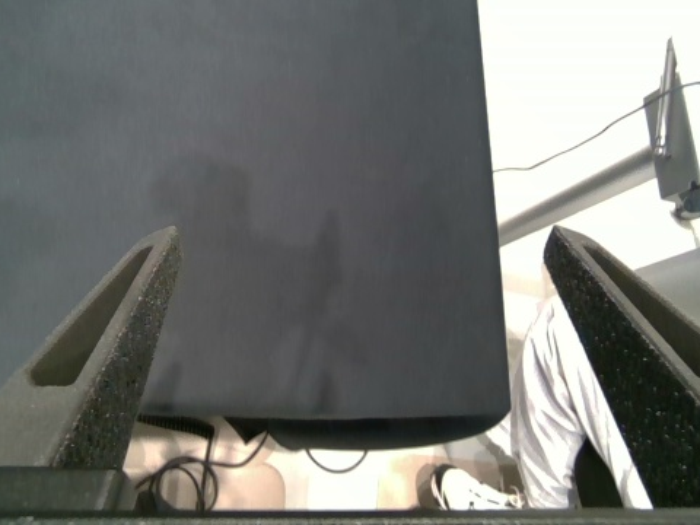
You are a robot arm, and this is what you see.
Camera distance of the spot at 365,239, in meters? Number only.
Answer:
0.358
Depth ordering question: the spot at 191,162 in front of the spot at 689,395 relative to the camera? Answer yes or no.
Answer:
No.
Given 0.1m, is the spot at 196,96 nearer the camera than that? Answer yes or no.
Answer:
No.
